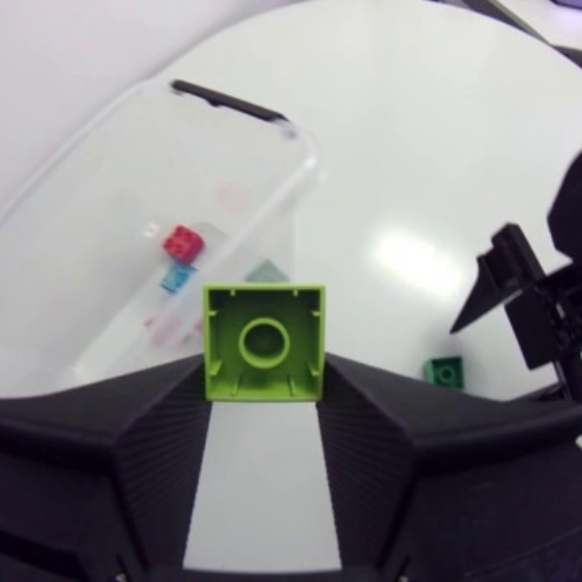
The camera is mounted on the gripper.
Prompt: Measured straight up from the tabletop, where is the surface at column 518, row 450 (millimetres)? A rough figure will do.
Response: 278 mm.

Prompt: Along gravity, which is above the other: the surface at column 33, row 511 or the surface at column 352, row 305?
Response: The surface at column 33, row 511.

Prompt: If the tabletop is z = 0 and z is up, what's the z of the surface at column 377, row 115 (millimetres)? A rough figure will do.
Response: 0 mm.

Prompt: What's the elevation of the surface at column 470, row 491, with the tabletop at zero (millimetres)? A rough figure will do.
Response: 277 mm.

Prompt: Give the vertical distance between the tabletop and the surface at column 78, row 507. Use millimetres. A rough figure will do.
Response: 287 mm.

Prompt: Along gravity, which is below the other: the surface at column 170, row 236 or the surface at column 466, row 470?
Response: The surface at column 170, row 236.

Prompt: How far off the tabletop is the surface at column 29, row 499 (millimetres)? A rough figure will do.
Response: 287 mm.

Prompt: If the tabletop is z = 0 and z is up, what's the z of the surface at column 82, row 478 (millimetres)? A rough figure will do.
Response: 286 mm.

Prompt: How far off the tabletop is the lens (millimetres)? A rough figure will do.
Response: 329 mm.

